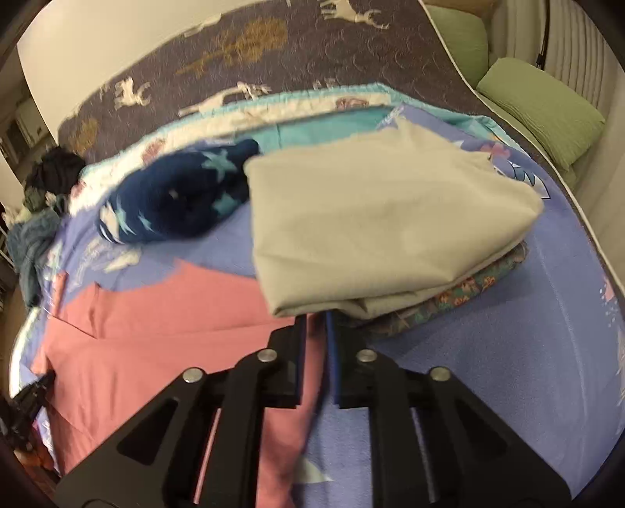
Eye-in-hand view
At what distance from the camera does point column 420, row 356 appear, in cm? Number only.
14.0
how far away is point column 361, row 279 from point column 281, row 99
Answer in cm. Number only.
62.6
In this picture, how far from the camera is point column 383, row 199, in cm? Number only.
16.3
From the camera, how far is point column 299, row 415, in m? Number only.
0.119
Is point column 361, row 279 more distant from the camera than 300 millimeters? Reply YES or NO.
NO.
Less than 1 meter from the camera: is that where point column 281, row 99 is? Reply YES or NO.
YES.
